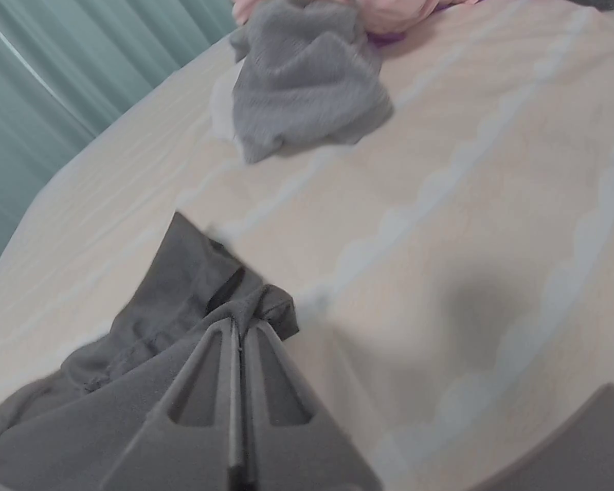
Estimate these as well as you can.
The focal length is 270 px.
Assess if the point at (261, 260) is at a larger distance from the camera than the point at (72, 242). no
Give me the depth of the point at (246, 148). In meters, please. about 0.205 m
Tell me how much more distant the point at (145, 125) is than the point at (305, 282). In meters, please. about 0.338 m
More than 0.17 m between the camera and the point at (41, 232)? yes
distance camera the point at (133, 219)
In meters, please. about 0.250 m
